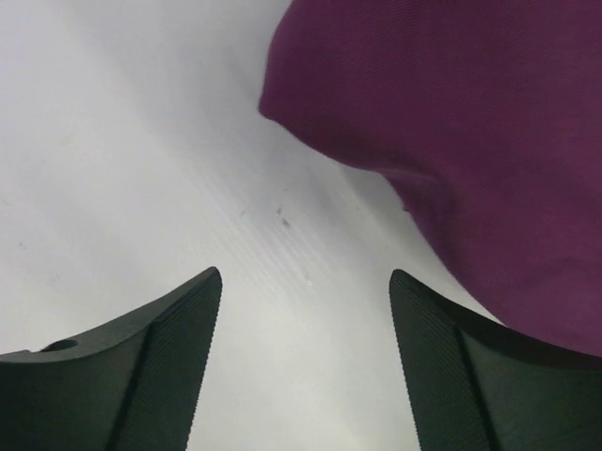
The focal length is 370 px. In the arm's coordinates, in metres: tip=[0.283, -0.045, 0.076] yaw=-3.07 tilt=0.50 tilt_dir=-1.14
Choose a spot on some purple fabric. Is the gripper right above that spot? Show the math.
Purple fabric: at (468, 101)
Spot straight below the gripper: (328, 218)
Offset right in the image: about 0.055 m
Offset up in the image: about 0.069 m
Image right, in the arm's axes = (cos(yaw), sin(yaw)) = (cos(-3.07), sin(-3.07)) = (-0.997, -0.072)
Image up, in the arm's axes = (-sin(yaw), cos(yaw)) = (0.072, -0.997)
Move = offset right * image right + offset up * image up = 0.055 * (-0.997, -0.072) + 0.069 * (0.072, -0.997) = (-0.050, -0.073) m
New position = tip + move = (0.283, -0.045) + (-0.050, -0.073) = (0.233, -0.118) m
Distance to move = sqrt((-0.050)^2 + (-0.073)^2) = 0.088 m
Lined up (within 0.02 m)? 0.088 >= 0.02, so no
